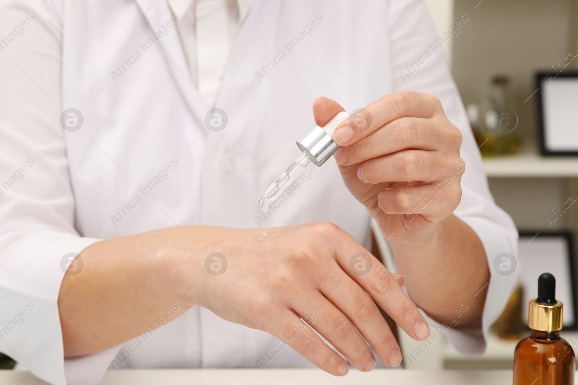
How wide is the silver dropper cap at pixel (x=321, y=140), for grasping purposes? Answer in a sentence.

That'd be about 2.1cm.

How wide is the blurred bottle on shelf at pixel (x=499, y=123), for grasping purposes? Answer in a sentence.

That'd be about 6.1cm.

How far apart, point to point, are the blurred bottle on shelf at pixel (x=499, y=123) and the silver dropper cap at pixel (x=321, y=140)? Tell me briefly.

Estimated: 58.2cm.

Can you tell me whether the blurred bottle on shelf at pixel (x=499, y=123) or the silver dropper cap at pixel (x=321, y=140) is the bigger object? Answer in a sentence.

I'd go with the blurred bottle on shelf.

